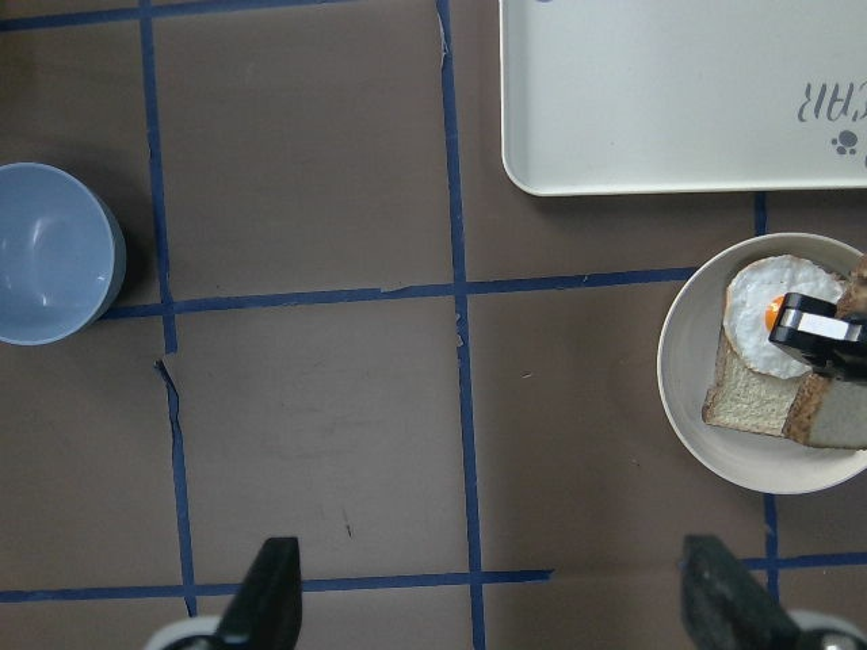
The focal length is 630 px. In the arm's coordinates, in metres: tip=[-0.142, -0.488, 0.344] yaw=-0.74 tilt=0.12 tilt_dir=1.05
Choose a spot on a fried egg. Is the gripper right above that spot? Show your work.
Fried egg: at (756, 290)
Going straight down, the gripper lands at: (467, 397)
Offset right in the image ~ 0.218 m
Offset up in the image ~ 0.081 m
Image right, in the arm's axes = (cos(yaw), sin(yaw)) = (cos(-0.74), sin(-0.74)) = (0.738, -0.674)
Image up, in the arm's axes = (-sin(yaw), cos(yaw)) = (0.674, 0.738)
Move = offset right * image right + offset up * image up = 0.218 * (0.738, -0.674) + 0.081 * (0.674, 0.738) = (0.215, -0.087) m
Goal = tip + move = (-0.142, -0.488) + (0.215, -0.087) = (0.073, -0.575) m
Distance to move = sqrt(0.215**2 + (-0.087)**2) = 0.232 m
Lined up (within 0.02 m)? 0.232 >= 0.02, so no
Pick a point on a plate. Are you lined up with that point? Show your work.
Plate: at (763, 463)
Going straight down, the gripper lands at: (467, 397)
Offset right in the image ~ 0.230 m
Offset up in the image ~ -0.054 m
Image right, in the arm's axes = (cos(yaw), sin(yaw)) = (cos(-0.74), sin(-0.74)) = (0.738, -0.674)
Image up, in the arm's axes = (-sin(yaw), cos(yaw)) = (0.674, 0.738)
Move = offset right * image right + offset up * image up = 0.230 * (0.738, -0.674) + (-0.054) * (0.674, 0.738) = (0.133, -0.195) m
Goal = tip + move = (-0.142, -0.488) + (0.133, -0.195) = (-0.009, -0.683) m
Distance to move = sqrt(0.133**2 + (-0.195)**2) = 0.236 m
Lined up (within 0.02 m)? 0.236 >= 0.02, so no
